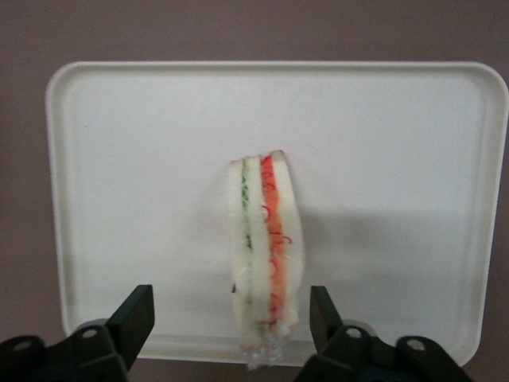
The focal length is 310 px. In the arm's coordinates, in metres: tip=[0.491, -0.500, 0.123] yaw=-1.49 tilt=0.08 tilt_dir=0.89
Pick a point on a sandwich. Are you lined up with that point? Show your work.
Sandwich: pixel (266, 255)
Spot straight below the gripper: (241, 269)
Offset right in the picture ≈ 0.016 m
Offset up in the picture ≈ 0.007 m
Picture right, in the arm's axes = (cos(yaw), sin(yaw)) = (cos(-1.49), sin(-1.49)) = (0.081, -0.997)
Picture up, in the arm's axes = (-sin(yaw), cos(yaw)) = (0.997, 0.081)
Move = offset right × picture right + offset up × picture up = 0.016 × (0.081, -0.997) + 0.007 × (0.997, 0.081) = (0.008, -0.015) m
New position = tip + move = (0.491, -0.500) + (0.008, -0.015) = (0.499, -0.515) m
Distance to move = √(0.008² + (-0.015)²) = 0.017 m
Lined up (within 0.02 m)? 0.017 < 0.02, so yes
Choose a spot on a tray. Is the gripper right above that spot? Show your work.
Tray: pixel (120, 159)
Spot straight below the gripper: (241, 269)
Offset right in the picture ≈ -0.115 m
Offset up in the picture ≈ 0.072 m
Picture right, in the arm's axes = (cos(yaw), sin(yaw)) = (cos(-1.49), sin(-1.49)) = (0.081, -0.997)
Picture up, in the arm's axes = (-sin(yaw), cos(yaw)) = (0.997, 0.081)
Move = offset right × picture right + offset up × picture up = -0.115 × (0.081, -0.997) + 0.072 × (0.997, 0.081) = (0.062, 0.120) m
New position = tip + move = (0.491, -0.500) + (0.062, 0.120) = (0.553, -0.380) m
Distance to move = √(0.062² + 0.120²) = 0.135 m
Lined up (within 0.02 m)? 0.135 ≥ 0.02, so no
